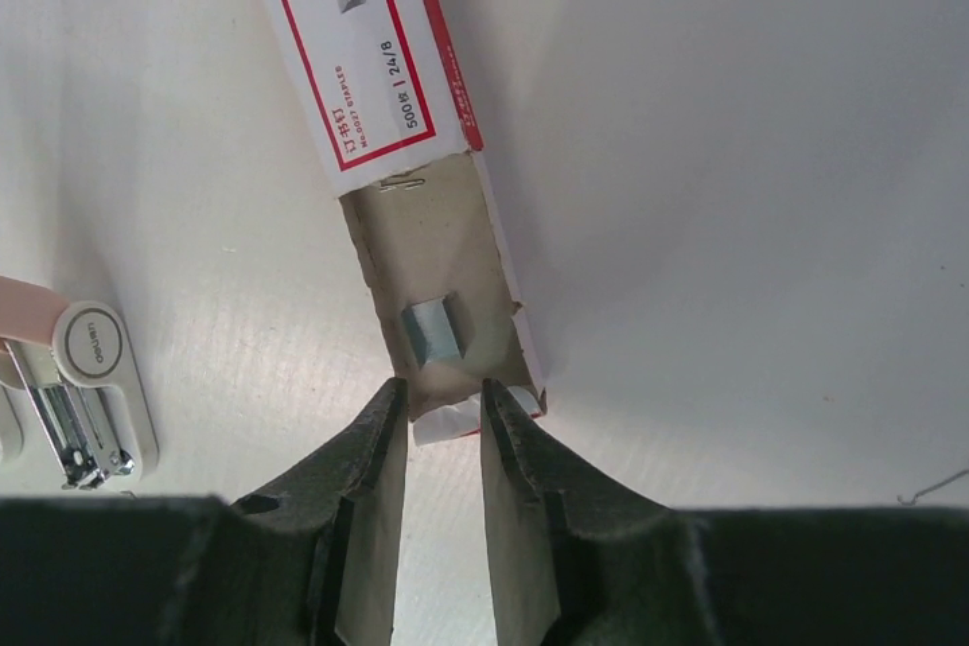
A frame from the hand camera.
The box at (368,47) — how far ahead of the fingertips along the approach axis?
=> Roughly 4.8 centimetres ahead of the tips.
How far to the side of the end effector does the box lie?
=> For the box: 1.6 centimetres to the left.
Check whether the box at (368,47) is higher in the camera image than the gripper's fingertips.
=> Yes.
